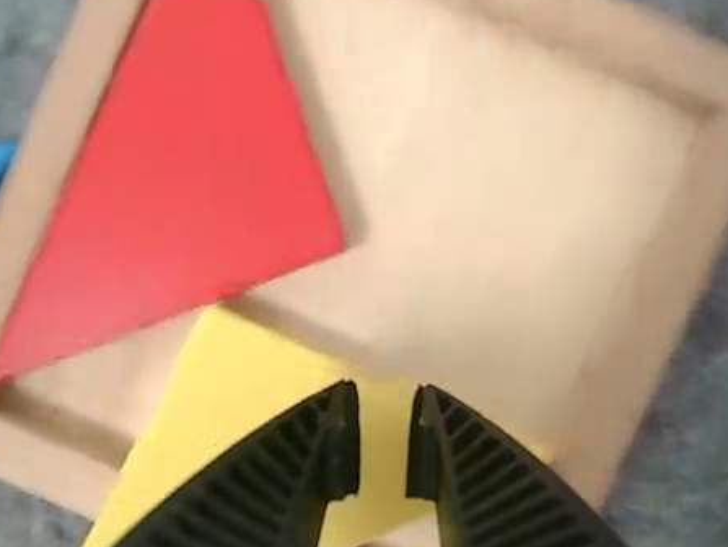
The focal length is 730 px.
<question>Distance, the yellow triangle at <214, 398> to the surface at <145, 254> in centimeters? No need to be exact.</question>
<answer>That's roughly 3 cm.</answer>
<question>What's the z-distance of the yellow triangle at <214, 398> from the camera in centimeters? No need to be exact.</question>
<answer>The camera is 13 cm from the yellow triangle at <214, 398>.</answer>
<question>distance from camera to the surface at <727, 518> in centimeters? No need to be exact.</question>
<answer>It's 14 cm away.</answer>
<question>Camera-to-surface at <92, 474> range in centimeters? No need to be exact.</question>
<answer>Depth: 14 cm.</answer>
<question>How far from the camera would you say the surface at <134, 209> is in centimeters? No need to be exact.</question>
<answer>It's 13 cm away.</answer>
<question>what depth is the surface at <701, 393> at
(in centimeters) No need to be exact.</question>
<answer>Close to 14 cm.</answer>
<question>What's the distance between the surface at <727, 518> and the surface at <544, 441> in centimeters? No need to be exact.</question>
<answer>Best guess: 4 cm.</answer>
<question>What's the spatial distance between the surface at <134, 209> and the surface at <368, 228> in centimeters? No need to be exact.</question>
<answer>Straight line: 4 cm.</answer>
